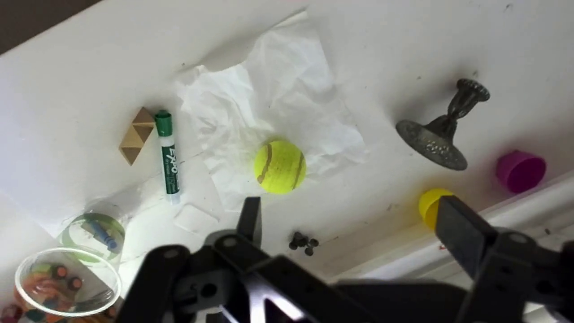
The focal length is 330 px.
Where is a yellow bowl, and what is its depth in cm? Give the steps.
Position in the image: (431, 203)
Opposite edges: (423, 220), (440, 188)
Span in the image = sqrt((440 - 423)^2 + (220 - 188)^2) = 36 px
Actual span ≈ 5.4 cm
Depth = focal length * actual span / span in the image = 330 * 5.4 / 36 = 49.5 cm
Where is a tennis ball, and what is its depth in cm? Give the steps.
Position in the image: (280, 167)
Opposite edges: (280, 139), (280, 194)
Span in the image = 194 - 139 = 55 px
Actual span ≈ 6.3 cm
Depth = focal length * actual span / span in the image = 330 * 6.3 / 55 = 37.8 cm
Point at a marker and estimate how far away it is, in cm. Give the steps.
Position in the image: (168, 157)
Opposite edges: (161, 109), (176, 199)
Span in the image = sqrt((176 - 161)^2 + (199 - 109)^2) = 91 px
Actual span ≈ 11.1 cm
Depth = focal length * actual span / span in the image = 330 * 11.1 / 91 = 40.3 cm
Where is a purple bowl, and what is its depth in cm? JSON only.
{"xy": [520, 171], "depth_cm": 48.0}
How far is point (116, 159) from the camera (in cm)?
39.0
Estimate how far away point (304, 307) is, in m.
0.078
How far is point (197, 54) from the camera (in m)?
0.348
